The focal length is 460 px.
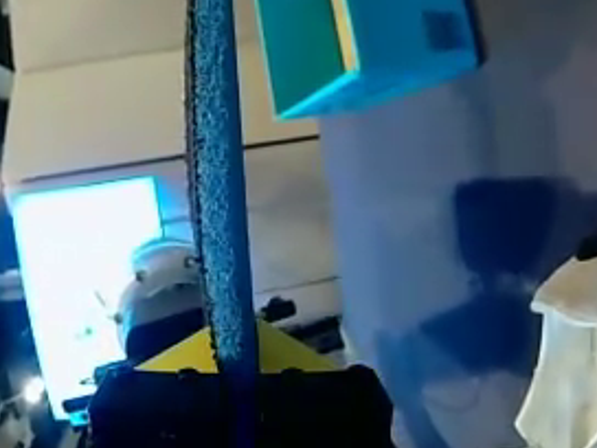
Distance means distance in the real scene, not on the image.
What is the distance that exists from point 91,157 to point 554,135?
1872 mm

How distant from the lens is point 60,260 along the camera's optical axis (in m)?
1.749

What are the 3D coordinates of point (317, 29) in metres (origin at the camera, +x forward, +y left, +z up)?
(0.747, -0.038, 0.332)

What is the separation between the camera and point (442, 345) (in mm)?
628

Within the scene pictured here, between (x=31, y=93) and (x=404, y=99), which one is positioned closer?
(x=404, y=99)

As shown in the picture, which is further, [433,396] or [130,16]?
[130,16]

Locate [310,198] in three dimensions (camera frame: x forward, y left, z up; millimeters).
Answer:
(2115, -56, 114)

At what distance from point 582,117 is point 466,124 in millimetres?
171

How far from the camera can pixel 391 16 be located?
39.8 cm

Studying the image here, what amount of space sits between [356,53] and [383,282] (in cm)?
50.1

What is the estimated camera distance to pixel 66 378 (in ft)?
5.808

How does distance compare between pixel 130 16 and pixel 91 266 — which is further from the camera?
pixel 130 16

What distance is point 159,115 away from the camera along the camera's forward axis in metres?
1.976

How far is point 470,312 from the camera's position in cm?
54.3

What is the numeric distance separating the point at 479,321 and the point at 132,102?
1.883m

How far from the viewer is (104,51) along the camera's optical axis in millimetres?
2055

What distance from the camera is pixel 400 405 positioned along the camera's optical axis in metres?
0.810
